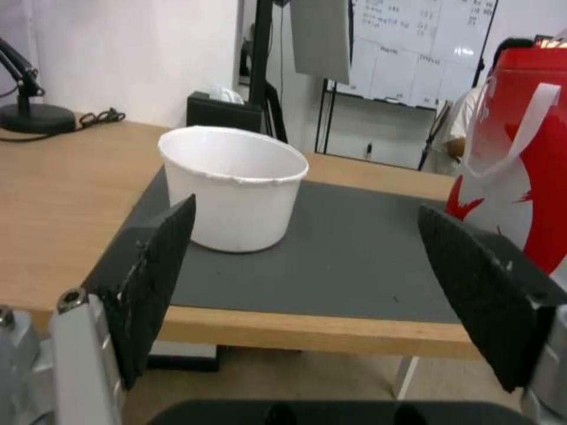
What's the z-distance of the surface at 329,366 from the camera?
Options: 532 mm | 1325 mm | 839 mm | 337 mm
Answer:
1325 mm
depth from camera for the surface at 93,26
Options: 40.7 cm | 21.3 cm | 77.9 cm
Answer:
77.9 cm
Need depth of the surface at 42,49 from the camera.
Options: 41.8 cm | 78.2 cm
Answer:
78.2 cm
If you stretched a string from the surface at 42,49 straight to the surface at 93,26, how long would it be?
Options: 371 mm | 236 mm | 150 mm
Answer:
150 mm
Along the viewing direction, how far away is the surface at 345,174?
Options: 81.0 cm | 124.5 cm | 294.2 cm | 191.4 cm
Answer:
81.0 cm
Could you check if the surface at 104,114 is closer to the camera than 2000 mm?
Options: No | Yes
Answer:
Yes
